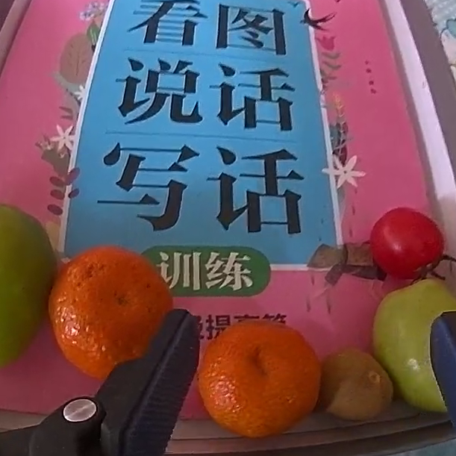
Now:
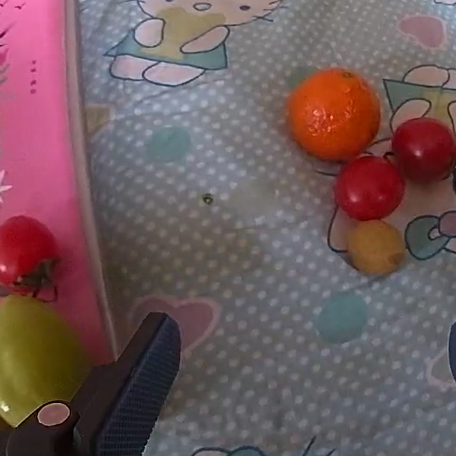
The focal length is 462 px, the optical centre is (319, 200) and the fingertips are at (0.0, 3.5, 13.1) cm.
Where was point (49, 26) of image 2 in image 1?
[376, 33]
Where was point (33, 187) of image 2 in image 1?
[395, 183]
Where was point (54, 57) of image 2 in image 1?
[388, 66]
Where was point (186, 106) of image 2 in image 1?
out of view
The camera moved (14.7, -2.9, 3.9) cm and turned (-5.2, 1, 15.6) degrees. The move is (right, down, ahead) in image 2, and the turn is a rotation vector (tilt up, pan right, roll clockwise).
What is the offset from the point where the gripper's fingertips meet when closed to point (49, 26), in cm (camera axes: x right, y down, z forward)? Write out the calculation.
Match in image 1: (376, 33)
Lens distortion: too large to triangulate
Depth by eye ≈ 21.2 cm
Right of the camera ≈ -15.0 cm
Down from the camera ≈ -9.7 cm
From the fingertips = (right, down, depth) - fingertips = (-15.0, -9.7, 21.2) - (0.0, 3.5, 13.1) = (-15.0, -13.2, 8.1) cm
Between the fingers? no
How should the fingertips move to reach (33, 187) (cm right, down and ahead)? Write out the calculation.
Match in image 1: (395, 183)
Lens distortion: too large to triangulate
Depth by eye ≈ 17.3 cm
Right of the camera ≈ -12.4 cm
Down from the camera ≈ -0.5 cm
From the fingertips = (right, down, depth) - fingertips = (-12.4, -0.5, 17.3) - (0.0, 3.5, 13.1) = (-12.4, -4.0, 4.2) cm
Between the fingers? no
